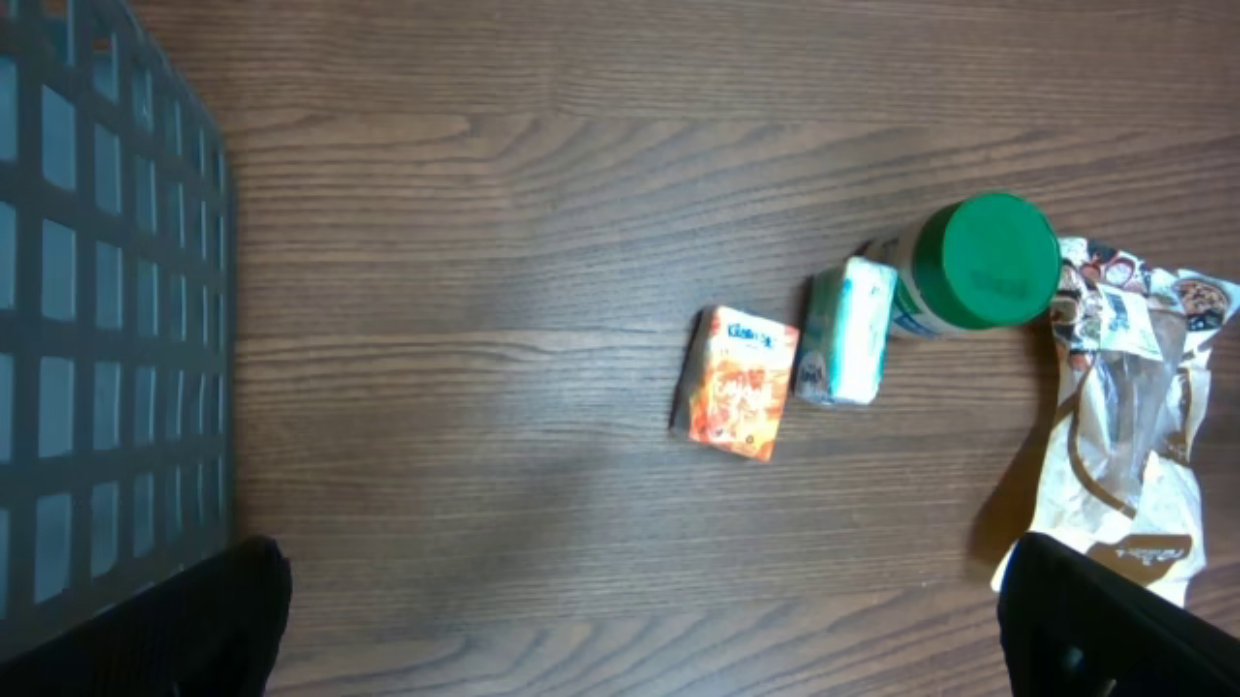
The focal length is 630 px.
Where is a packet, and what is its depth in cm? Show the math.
Location: (739, 368)
Edge pixels: (717, 446), (755, 318)
Span in pixels = √((755 - 717)² + (446 - 318)²) = 134 px
Real span ≈ 7.2 cm
Depth = focal length · real span / span in pixels = 630 · 7.2 / 134 = 33.9 cm
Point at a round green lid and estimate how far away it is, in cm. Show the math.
Location: (989, 244)
Edge pixels: (912, 270), (1058, 252)
Span in pixels = √((1058 - 912)² + (270 - 252)²) = 147 px
Real span ≈ 7.1 cm
Depth = focal length · real span / span in pixels = 630 · 7.1 / 147 = 30.4 cm
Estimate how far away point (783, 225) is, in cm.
37.6
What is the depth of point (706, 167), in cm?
37.2
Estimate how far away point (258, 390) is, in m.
0.326
